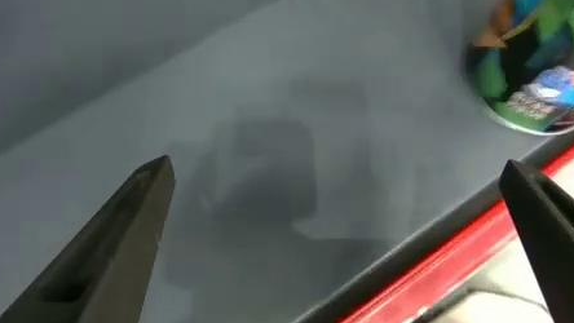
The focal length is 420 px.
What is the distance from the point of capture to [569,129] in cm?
18.6

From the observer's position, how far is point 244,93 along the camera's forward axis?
0.204 metres

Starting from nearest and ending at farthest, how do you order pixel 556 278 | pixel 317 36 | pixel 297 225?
1. pixel 556 278
2. pixel 297 225
3. pixel 317 36

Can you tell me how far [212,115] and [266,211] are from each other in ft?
0.173

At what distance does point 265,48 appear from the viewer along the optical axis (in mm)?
212

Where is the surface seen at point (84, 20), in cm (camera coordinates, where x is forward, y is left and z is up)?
(22.2, 10.1, 7.1)

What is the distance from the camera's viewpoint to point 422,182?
18.4 centimetres

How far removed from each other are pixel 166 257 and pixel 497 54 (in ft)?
0.530

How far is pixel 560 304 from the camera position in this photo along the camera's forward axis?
0.093m

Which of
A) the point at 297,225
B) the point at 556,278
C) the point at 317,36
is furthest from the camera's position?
the point at 317,36

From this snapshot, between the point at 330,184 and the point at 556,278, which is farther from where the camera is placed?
the point at 330,184

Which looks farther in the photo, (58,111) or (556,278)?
(58,111)

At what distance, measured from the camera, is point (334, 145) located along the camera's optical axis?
0.192 metres

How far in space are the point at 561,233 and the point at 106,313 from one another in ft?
0.333

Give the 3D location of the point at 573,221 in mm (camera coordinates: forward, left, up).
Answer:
(98, -69, -15)

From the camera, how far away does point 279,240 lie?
17.7cm

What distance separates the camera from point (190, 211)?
184 millimetres

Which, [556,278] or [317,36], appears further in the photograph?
[317,36]

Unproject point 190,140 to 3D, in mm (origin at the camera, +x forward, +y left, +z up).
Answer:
(196, 44, 9)

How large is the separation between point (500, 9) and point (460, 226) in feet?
0.298

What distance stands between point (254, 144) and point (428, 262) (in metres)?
0.093

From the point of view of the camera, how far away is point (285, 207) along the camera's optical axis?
0.183 meters
